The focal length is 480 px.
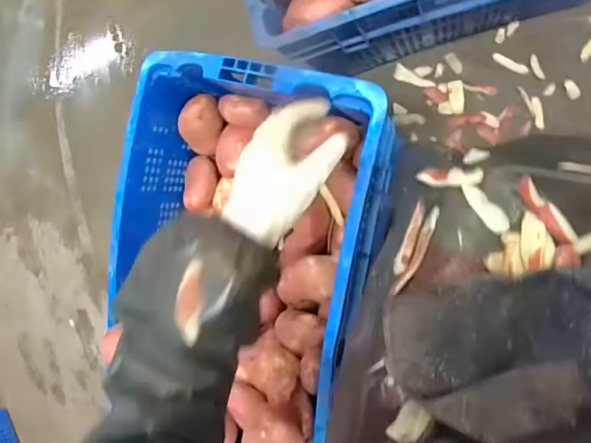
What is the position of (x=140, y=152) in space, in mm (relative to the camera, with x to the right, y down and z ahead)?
(-249, -106, 715)

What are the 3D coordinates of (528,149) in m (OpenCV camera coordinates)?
(0.225, -0.074, 0.423)

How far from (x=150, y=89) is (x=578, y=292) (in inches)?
24.85

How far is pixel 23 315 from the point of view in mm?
1301

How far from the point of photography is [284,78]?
1.943ft

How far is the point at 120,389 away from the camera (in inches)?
12.99

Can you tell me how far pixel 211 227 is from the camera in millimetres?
367

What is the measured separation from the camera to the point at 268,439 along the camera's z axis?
59.5cm

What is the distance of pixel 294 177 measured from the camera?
15.30 inches

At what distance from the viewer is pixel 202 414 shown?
36.2cm

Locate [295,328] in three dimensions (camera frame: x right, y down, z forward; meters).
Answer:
(-0.004, 0.163, 0.726)

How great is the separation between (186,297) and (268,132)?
159 millimetres

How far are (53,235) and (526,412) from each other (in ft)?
3.948

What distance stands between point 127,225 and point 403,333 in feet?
1.653

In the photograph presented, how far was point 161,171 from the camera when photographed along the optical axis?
76.6 cm

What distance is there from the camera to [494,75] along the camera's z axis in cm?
77.8
